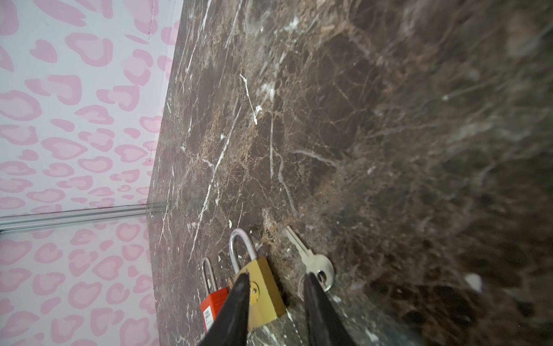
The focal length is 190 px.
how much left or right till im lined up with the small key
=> 0.024 meters to the right
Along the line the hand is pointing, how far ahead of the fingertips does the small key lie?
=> 0.024 meters
